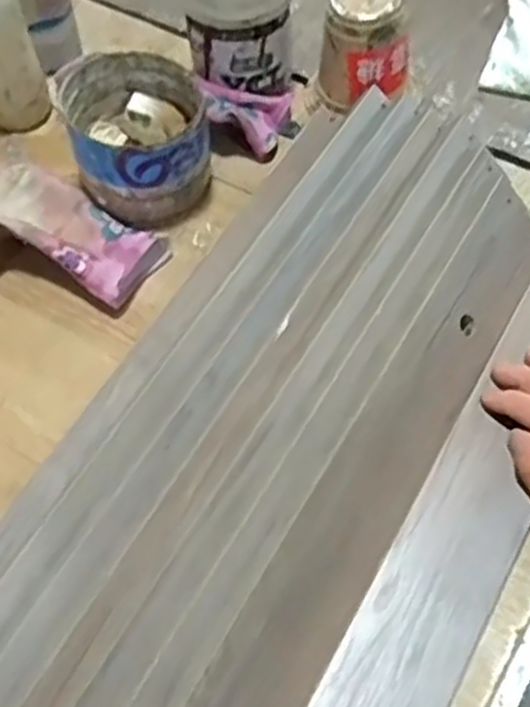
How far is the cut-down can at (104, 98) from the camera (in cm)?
58.2
